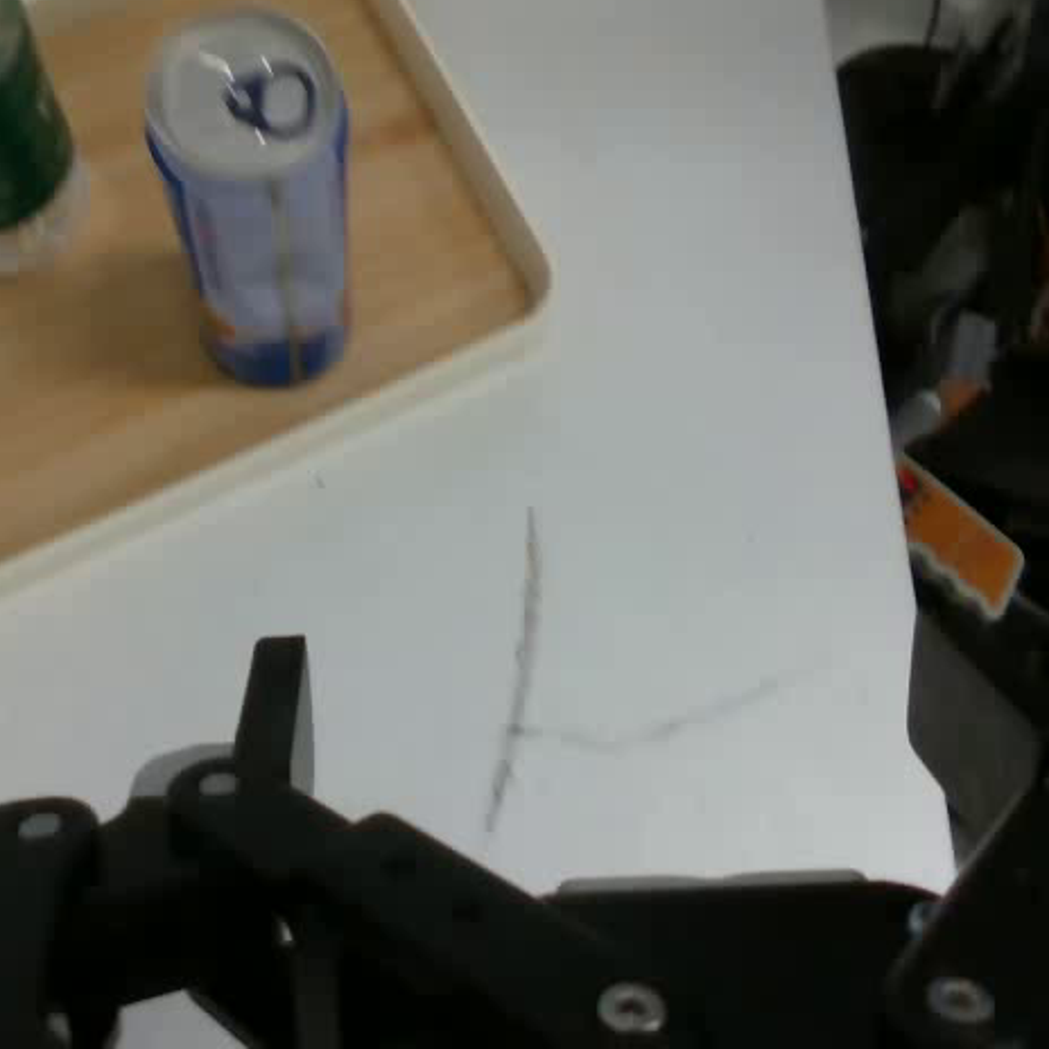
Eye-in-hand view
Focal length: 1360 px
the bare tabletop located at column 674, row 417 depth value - 475 millimetres.
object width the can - 50 millimetres.
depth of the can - 352 millimetres.
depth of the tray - 485 millimetres.
